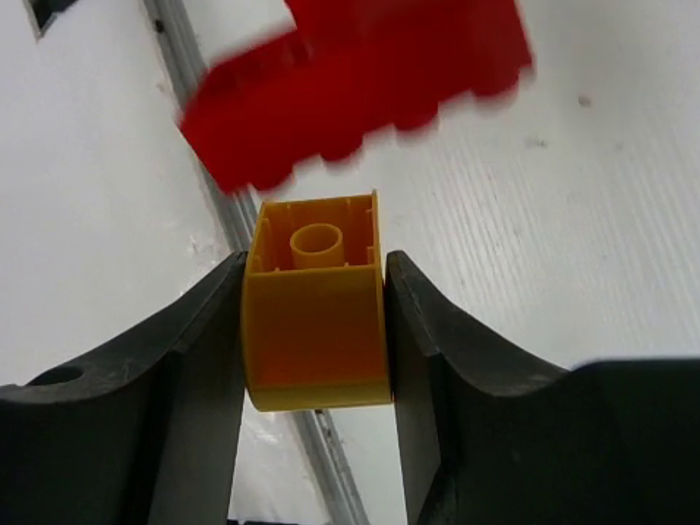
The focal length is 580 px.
(1) Determine whether the yellow lego is wider than 0.018 metres. Answer yes or no.
Solution: yes
